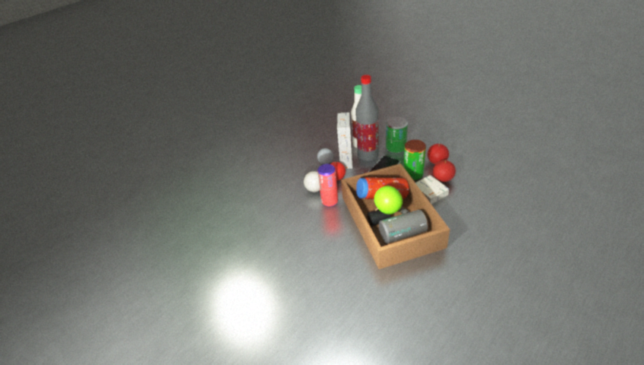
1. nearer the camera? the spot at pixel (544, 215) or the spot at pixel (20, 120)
The spot at pixel (544, 215).
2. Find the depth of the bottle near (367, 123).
Roughly 1.33 meters.
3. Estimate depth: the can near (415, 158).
Roughly 1.27 meters.
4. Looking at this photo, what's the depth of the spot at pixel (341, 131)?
Roughly 1.31 meters.
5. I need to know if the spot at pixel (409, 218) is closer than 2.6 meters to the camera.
Yep.
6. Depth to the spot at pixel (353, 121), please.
Roughly 1.43 meters.
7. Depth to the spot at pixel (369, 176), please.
Roughly 1.26 meters.
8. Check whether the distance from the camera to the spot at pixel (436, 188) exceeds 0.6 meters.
Yep.
